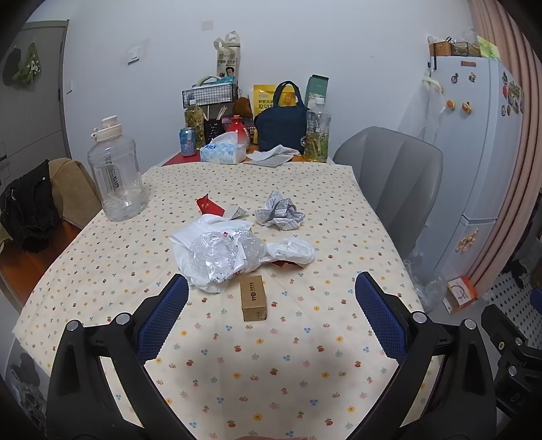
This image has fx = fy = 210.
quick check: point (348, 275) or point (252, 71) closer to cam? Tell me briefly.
Pretty sure it's point (348, 275).
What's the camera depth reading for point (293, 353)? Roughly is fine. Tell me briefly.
About 7 in from the camera.
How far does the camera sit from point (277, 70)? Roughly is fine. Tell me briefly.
About 34 in from the camera.
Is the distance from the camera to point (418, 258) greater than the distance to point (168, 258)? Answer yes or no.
yes
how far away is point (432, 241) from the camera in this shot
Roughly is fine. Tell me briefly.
I'd say 38 in.
